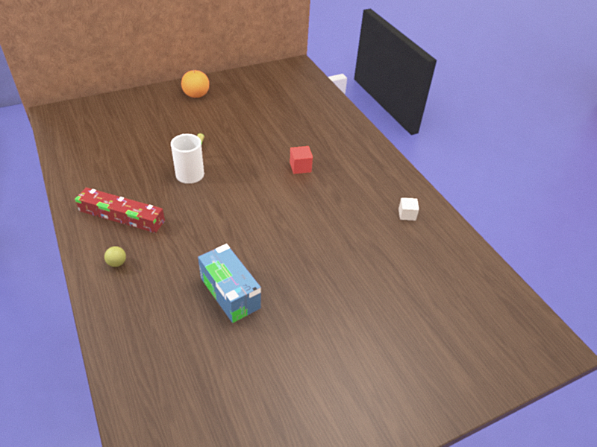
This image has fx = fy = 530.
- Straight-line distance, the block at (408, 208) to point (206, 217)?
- 0.48 m
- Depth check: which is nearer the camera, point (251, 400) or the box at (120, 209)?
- point (251, 400)
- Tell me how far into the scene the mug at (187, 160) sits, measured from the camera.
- 1.27 m
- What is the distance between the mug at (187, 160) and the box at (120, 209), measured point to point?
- 0.20 m
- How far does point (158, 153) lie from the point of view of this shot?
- 1.40 m
